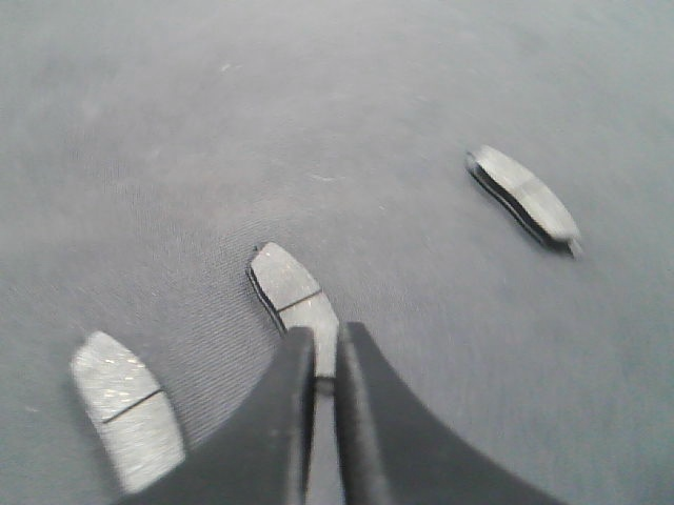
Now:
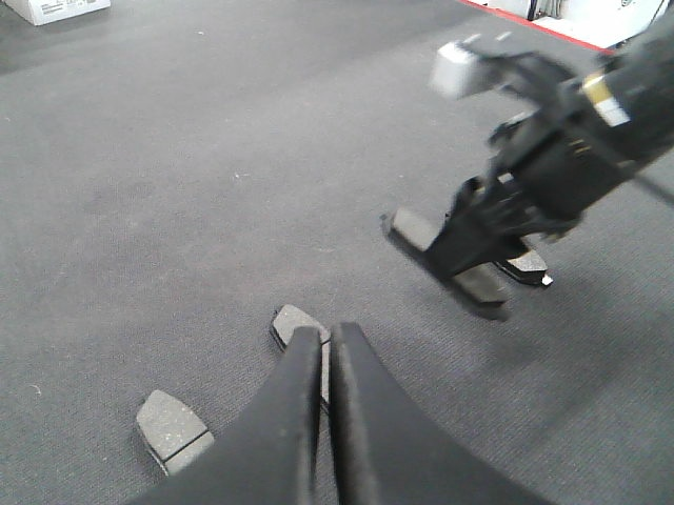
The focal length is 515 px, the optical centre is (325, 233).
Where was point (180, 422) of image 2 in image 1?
[127, 376]
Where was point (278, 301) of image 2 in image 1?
[259, 235]
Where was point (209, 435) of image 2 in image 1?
[162, 395]
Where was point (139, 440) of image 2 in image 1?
[76, 392]
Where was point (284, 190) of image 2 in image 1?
[281, 95]
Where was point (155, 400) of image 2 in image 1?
[97, 345]
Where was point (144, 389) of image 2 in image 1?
[86, 326]
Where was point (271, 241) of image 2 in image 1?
[258, 158]
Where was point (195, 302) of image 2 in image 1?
[158, 223]
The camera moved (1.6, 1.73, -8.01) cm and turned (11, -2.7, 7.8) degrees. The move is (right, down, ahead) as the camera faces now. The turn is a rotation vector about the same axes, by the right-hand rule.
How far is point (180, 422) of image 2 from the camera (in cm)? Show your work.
Match in image 1: (127, 376)
Lens distortion: small
With the camera's turn undone = (127, 376) rotated by (-11, 2.7, -7.8) degrees = (169, 513)
Shift in y = 513 - 422 = 91 px
Pixels from centre = 513 - 233 = 280 px
Depth = (focal length · move down - pixels from centre · move ahead) / shift = (515 · 1.73 - 280 · (-8.01)) / 91 = (890.95 - (-2242.8)) / 91 = 3133.75 / 91 = 34.4 cm
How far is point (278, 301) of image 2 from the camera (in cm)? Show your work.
Match in image 1: (259, 235)
Lens distortion: small
With the camera's turn undone = (259, 235) rotated by (-11, 2.7, -7.8) degrees = (290, 342)
Shift in y = 342 - 301 = 41 px
Pixels from centre = 342 - 233 = 109 px
Depth = (focal length · move down - pixels from centre · move ahead) / shift = (515 · 1.73 - 109 · (-8.01)) / 41 = (890.95 - (-873.09)) / 41 = 1764.04 / 41 = 43.0 cm
